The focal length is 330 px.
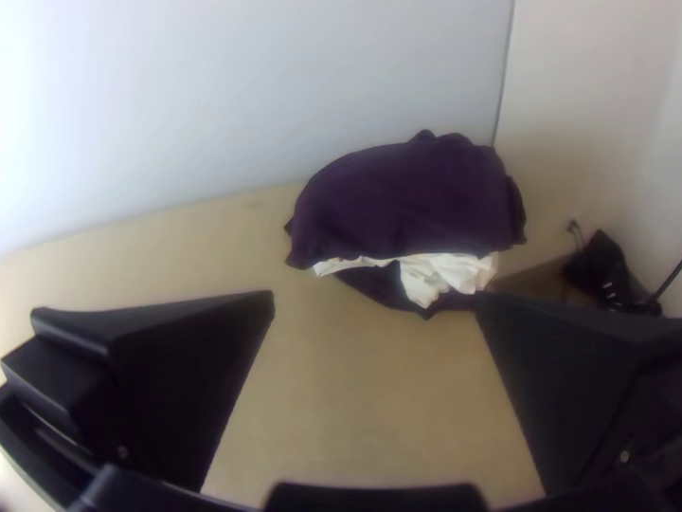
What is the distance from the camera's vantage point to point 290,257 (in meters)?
0.37

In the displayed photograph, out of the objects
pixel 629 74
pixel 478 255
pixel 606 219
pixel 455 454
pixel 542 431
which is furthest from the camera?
pixel 606 219

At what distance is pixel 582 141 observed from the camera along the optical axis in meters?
0.81

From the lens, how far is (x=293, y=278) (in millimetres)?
457

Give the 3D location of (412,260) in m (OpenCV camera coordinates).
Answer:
(0.087, 0.006, 0.391)

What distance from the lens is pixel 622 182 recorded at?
1020 mm

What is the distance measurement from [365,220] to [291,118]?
0.40 m

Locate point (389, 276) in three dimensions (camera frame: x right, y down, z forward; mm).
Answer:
(64, 27, 426)

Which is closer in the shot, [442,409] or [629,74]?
[442,409]

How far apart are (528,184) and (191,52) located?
3.290 ft

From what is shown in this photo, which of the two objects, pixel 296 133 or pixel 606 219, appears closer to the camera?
pixel 296 133

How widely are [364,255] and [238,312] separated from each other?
0.27 m

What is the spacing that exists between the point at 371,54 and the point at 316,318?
0.51 m

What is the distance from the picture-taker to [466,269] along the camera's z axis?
353 mm

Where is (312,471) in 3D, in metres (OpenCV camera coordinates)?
(-0.036, 0.222, 0.280)

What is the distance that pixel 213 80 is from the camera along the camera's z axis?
525mm

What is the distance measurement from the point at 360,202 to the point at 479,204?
125 mm

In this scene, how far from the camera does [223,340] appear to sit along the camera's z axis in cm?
7.9

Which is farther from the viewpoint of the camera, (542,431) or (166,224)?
(166,224)

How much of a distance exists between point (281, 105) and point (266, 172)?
0.16 metres

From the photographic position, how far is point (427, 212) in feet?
1.06

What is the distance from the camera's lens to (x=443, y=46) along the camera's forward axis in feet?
1.84

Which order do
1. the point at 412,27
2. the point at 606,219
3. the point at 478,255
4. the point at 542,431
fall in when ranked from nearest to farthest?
the point at 542,431 → the point at 478,255 → the point at 412,27 → the point at 606,219
